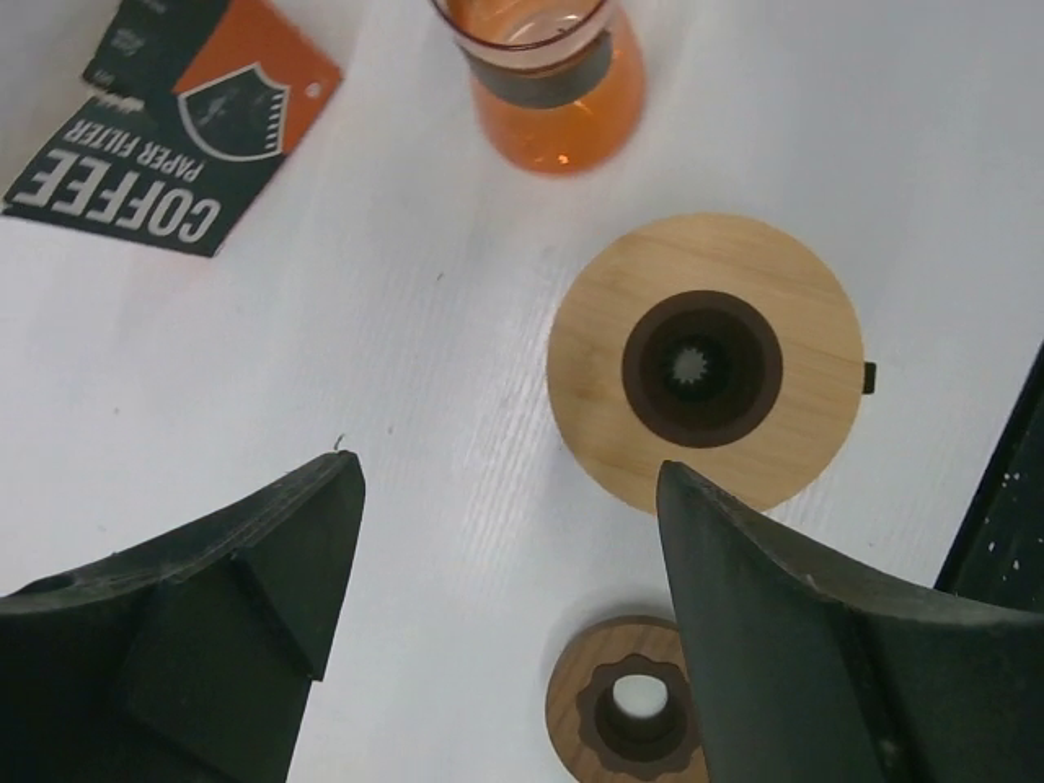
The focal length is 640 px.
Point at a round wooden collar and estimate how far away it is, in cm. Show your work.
Location: (705, 349)
Edges: (547, 364), (863, 360)
Size in pixels = sqrt((863 - 547)^2 + (364 - 360)^2) = 316 px
True size: about 11.9 cm
Distance from the camera = focal length * true size / size in pixels = 640 * 11.9 / 316 = 24.1 cm
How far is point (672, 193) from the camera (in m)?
0.33
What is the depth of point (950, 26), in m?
0.31
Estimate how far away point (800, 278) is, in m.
0.24
